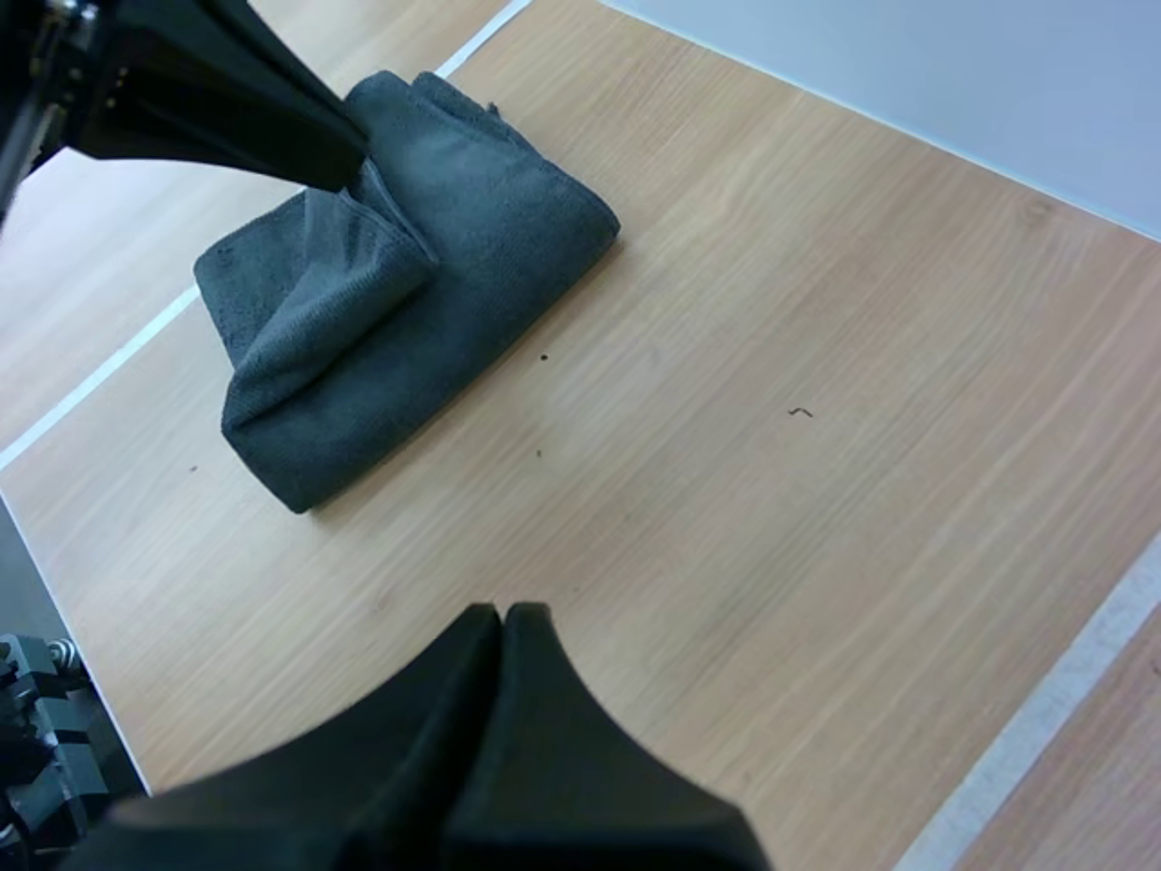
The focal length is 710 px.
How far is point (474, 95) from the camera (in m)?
0.425
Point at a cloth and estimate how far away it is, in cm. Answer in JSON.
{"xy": [360, 303], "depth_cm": 31.1}
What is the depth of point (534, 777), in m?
0.062
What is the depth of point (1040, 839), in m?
0.215
